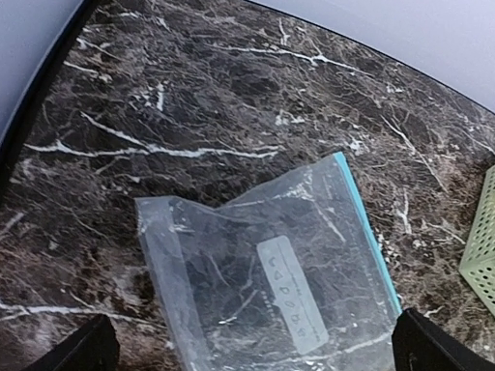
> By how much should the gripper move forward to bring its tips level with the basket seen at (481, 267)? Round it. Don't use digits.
twenty-one centimetres
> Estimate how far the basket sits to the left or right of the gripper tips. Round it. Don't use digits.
thirty-two centimetres right
